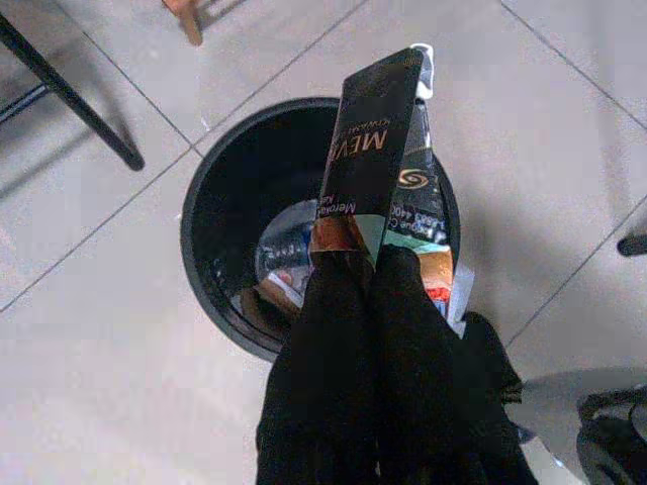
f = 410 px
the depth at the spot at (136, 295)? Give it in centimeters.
60.7

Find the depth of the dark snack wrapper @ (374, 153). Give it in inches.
4.3

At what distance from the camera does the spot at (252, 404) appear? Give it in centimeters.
57.9

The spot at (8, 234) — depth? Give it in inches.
24.4

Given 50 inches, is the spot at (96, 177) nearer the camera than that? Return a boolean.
true

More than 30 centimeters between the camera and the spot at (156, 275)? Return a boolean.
true

